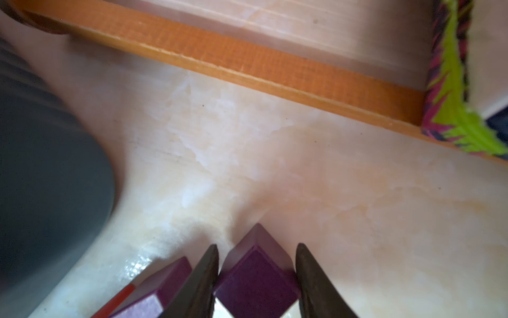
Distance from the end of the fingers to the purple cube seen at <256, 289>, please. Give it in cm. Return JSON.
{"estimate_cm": 2.1}

